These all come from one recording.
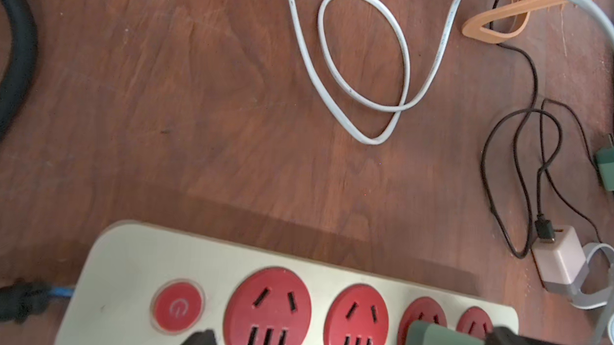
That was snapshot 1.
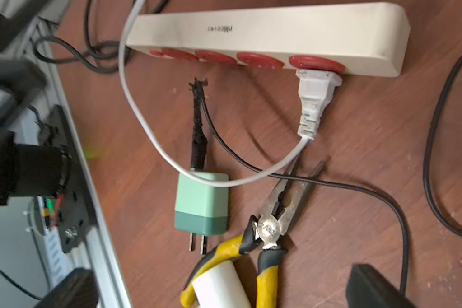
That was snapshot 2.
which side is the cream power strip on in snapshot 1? Left.
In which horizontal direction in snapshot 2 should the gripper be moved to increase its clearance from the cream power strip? Left.
